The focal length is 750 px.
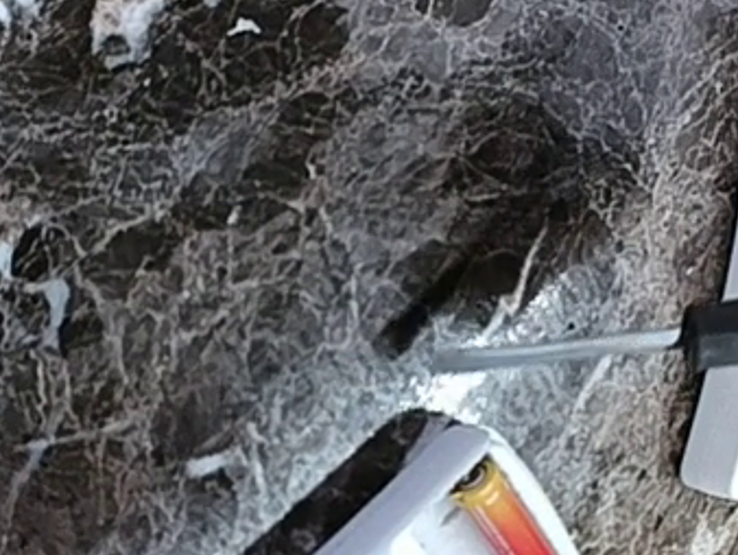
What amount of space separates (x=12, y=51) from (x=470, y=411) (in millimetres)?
115

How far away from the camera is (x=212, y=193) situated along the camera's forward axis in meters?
0.132

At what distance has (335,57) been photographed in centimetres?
14.2

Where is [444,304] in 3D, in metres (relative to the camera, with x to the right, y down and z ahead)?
(0.015, 0.006, 0.153)

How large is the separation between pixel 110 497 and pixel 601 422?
0.375ft

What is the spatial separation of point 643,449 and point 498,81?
9.9 centimetres

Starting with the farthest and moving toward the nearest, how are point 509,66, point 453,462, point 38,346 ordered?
point 509,66 > point 453,462 > point 38,346

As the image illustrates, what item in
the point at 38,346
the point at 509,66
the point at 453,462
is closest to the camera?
the point at 38,346

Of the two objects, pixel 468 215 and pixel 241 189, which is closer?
pixel 241 189

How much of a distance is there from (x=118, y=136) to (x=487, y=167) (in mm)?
77

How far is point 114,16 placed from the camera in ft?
0.404

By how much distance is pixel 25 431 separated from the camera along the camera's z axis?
0.118 meters

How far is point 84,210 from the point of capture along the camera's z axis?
122mm

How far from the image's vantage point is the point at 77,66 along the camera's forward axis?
0.120 m

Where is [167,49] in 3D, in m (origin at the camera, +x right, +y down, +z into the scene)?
(-0.036, -0.041, 0.127)

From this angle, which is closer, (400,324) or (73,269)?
(73,269)

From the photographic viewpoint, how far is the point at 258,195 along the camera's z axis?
0.136m

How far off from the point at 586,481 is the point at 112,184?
12.7 cm

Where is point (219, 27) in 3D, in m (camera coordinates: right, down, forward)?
(-0.027, -0.046, 0.132)

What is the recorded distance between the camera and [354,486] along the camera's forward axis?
14.6 centimetres

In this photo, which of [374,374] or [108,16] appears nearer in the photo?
[108,16]

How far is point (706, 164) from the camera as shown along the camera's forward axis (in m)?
0.190

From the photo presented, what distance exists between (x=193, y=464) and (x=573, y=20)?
13.1cm
